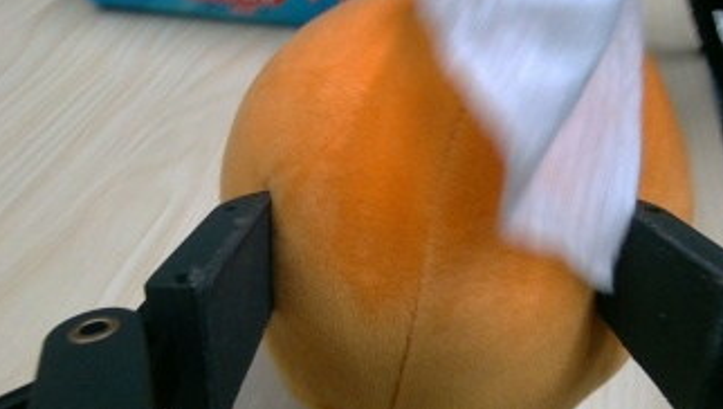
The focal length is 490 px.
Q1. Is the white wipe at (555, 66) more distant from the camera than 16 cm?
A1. No.

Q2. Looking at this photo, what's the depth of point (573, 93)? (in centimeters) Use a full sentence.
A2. The distance between the lens and point (573, 93) is 8 cm.

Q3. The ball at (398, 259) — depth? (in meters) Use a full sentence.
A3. Seen from the camera, the ball at (398, 259) lies at a depth of 0.08 m.

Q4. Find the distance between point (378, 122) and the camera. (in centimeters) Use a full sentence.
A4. The camera is separated from point (378, 122) by 8 cm.

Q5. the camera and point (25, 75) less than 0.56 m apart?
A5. Yes.

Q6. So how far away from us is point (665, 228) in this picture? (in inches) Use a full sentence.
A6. The distance from the camera to point (665, 228) is 3 in.

